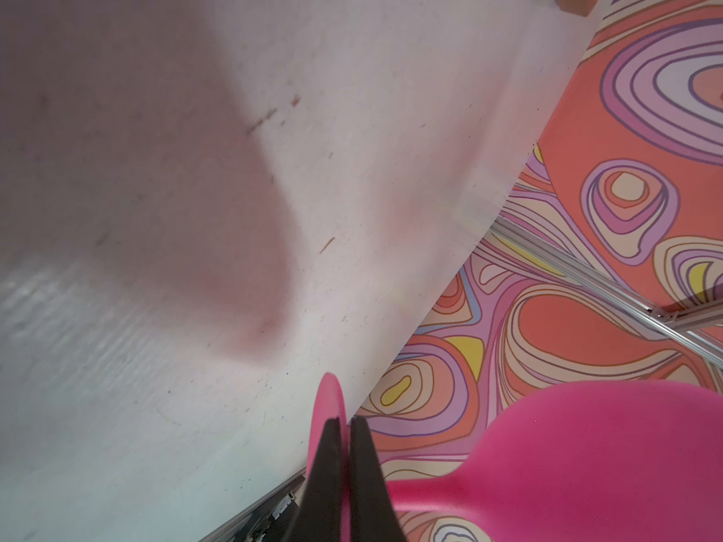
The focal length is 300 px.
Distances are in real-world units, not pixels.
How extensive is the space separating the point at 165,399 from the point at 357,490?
0.250 feet

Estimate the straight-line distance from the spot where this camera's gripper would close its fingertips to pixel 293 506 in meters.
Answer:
0.454

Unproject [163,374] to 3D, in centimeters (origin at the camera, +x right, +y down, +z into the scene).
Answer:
(-6.4, 3.1, 9.4)

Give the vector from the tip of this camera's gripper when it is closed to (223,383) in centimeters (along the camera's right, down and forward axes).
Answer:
(-5.2, -0.4, 3.5)

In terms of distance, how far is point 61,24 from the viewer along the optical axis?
0.123 ft

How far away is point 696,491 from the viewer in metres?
0.105

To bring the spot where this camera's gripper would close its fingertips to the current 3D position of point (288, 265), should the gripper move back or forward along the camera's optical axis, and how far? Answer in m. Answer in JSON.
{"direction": "forward", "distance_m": 0.024}

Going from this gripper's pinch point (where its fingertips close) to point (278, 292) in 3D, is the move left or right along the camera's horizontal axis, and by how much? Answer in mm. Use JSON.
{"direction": "left", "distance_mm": 27}

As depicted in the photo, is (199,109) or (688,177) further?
(688,177)

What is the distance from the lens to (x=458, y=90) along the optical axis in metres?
0.160

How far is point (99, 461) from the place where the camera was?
0.092 m

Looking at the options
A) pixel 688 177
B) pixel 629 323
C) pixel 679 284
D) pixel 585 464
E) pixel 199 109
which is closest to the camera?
pixel 199 109

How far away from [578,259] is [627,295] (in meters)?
0.129

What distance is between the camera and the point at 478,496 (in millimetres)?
112

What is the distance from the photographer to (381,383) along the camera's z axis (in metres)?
0.792

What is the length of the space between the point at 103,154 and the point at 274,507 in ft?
1.630

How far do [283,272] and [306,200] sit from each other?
0.099 ft

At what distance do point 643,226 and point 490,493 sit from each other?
764 millimetres

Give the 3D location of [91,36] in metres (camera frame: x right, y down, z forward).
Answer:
(-0.039, -0.032, 0.040)

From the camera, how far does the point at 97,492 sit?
0.100 meters

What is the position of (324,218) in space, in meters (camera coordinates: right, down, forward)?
(-0.015, -0.020, 0.121)

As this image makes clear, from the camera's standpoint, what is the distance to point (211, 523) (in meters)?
0.241

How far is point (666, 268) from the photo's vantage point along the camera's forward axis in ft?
2.273

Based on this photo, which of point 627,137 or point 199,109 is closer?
point 199,109

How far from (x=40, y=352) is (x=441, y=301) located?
2.780 feet

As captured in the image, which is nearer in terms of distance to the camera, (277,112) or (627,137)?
(277,112)

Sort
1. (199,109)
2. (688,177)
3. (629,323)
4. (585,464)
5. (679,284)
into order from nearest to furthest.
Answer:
(199,109), (585,464), (688,177), (679,284), (629,323)
